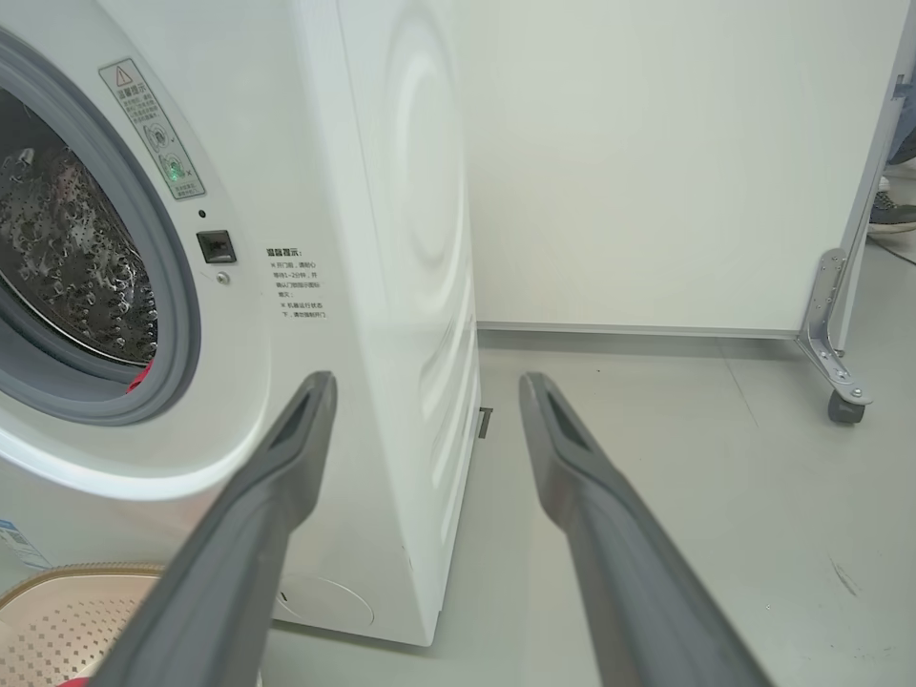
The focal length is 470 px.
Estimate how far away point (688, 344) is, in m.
0.94
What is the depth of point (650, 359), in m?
0.93
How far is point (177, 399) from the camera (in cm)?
39.5
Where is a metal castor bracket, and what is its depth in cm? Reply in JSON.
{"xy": [848, 399], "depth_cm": 68.5}
